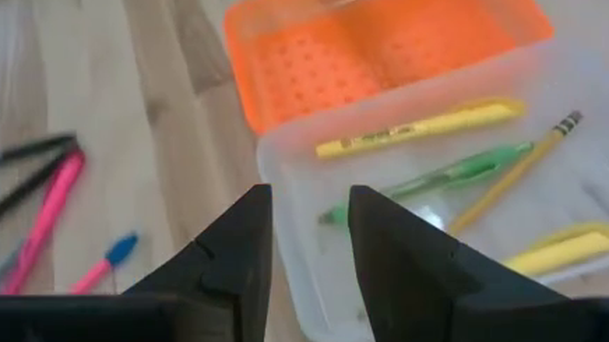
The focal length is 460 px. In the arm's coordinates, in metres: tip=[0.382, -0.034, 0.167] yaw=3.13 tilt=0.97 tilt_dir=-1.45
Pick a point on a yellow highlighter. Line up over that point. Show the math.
Yellow highlighter: at (488, 112)
Spot straight below the gripper: (348, 334)
Offset right in the image ≈ 0.104 m
Offset up in the image ≈ 0.128 m
Image right, in the arm's axes = (cos(yaw), sin(yaw)) = (cos(3.13), sin(3.13)) = (-1.000, 0.012)
Image up, in the arm's axes = (-sin(yaw), cos(yaw)) = (-0.012, -1.000)
Move = offset right × image right + offset up × image up = 0.104 × (-1.000, 0.012) + 0.128 × (-0.012, -1.000) = (-0.106, -0.127) m
New position = tip + move = (0.382, -0.034) + (-0.106, -0.127) = (0.276, -0.161) m
Distance to move = √((-0.106)² + (-0.127)²) = 0.165 m
Lined up before moving (within 0.02 m)? 0.165 ≥ 0.02, so no
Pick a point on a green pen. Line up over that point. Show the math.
Green pen: at (482, 165)
Spot straight below the gripper: (348, 334)
Offset right in the image ≈ 0.092 m
Offset up in the image ≈ 0.092 m
Image right, in the arm's axes = (cos(yaw), sin(yaw)) = (cos(3.13), sin(3.13)) = (-1.000, 0.012)
Image up, in the arm's axes = (-sin(yaw), cos(yaw)) = (-0.012, -1.000)
Move = offset right × image right + offset up × image up = 0.092 × (-1.000, 0.012) + 0.092 × (-0.012, -1.000) = (-0.093, -0.091) m
New position = tip + move = (0.382, -0.034) + (-0.093, -0.091) = (0.289, -0.125) m
Distance to move = √((-0.093)² + (-0.091)²) = 0.130 m
Lined up before moving (within 0.02 m)? 0.130 ≥ 0.02, so no
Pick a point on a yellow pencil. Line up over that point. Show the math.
Yellow pencil: at (566, 126)
Spot straight below the gripper: (348, 334)
Offset right in the image ≈ 0.149 m
Offset up in the image ≈ 0.116 m
Image right, in the arm's axes = (cos(yaw), sin(yaw)) = (cos(3.13), sin(3.13)) = (-1.000, 0.012)
Image up, in the arm's axes = (-sin(yaw), cos(yaw)) = (-0.012, -1.000)
Move = offset right × image right + offset up × image up = 0.149 × (-1.000, 0.012) + 0.116 × (-0.012, -1.000) = (-0.150, -0.114) m
New position = tip + move = (0.382, -0.034) + (-0.150, -0.114) = (0.232, -0.148) m
Distance to move = √((-0.150)² + (-0.114)²) = 0.188 m
Lined up before moving (within 0.02 m)? 0.188 ≥ 0.02, so no
